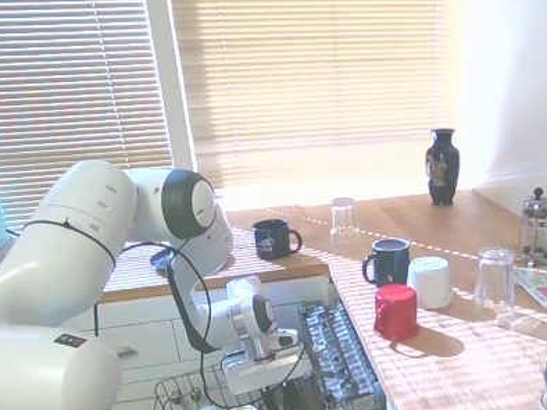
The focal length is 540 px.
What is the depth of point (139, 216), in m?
0.767
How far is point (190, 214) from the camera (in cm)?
76.0
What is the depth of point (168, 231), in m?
0.777
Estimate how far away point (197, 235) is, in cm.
78.8
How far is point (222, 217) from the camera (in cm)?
93.6
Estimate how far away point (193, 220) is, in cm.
76.7
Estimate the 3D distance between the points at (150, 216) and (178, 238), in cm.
5.0
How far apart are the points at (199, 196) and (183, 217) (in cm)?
3.7
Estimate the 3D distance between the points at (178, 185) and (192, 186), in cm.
1.9
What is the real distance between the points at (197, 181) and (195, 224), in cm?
6.2
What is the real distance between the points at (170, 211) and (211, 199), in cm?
6.4
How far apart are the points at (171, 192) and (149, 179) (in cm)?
4.5
